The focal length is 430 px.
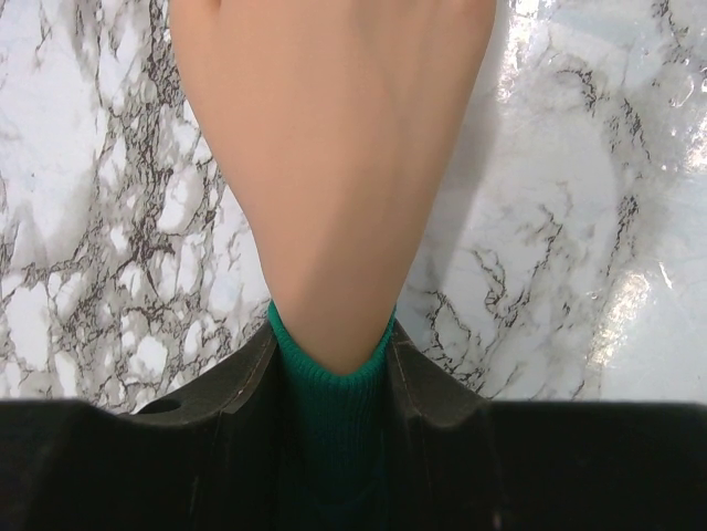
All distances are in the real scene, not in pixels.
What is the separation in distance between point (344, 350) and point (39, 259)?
0.247m

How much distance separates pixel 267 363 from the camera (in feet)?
0.340

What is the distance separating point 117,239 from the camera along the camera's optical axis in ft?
0.800

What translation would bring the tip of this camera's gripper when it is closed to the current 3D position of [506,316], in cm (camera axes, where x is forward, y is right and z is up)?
(3.4, 7.0, -0.1)

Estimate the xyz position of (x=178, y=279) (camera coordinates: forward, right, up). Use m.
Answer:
(0.234, -0.097, -0.005)

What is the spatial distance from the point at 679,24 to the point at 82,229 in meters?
0.299

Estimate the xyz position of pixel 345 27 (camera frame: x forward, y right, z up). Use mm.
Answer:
(100, -3, 57)

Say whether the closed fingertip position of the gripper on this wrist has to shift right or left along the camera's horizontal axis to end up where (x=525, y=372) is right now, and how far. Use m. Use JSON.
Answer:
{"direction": "right", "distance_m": 0.078}

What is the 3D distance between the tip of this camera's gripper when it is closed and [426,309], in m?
0.058

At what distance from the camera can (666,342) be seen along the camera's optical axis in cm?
16.6

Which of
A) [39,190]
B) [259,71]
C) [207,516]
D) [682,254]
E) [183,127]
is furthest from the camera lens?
[39,190]

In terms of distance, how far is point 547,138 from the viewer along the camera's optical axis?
0.556 feet

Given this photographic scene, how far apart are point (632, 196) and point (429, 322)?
9.4 centimetres

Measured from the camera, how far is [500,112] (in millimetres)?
174

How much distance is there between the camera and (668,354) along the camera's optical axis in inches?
6.53

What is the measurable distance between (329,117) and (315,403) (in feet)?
0.232

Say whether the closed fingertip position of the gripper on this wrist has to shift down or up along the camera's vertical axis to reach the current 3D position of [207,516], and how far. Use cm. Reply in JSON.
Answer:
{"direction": "down", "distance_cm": 2.0}

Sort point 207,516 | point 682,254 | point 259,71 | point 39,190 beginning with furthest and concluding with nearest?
point 39,190, point 682,254, point 259,71, point 207,516

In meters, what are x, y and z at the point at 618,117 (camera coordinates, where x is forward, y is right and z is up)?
(0.161, 0.099, 0.058)

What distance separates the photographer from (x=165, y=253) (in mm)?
234

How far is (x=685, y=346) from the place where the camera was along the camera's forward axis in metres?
0.164

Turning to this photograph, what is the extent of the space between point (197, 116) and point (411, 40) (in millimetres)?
63

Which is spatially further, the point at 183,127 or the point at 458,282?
the point at 183,127

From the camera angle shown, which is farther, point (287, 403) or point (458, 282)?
point (458, 282)

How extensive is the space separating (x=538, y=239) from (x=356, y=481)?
0.117 metres

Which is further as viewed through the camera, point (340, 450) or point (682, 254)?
point (682, 254)

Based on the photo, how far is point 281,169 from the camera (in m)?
0.110
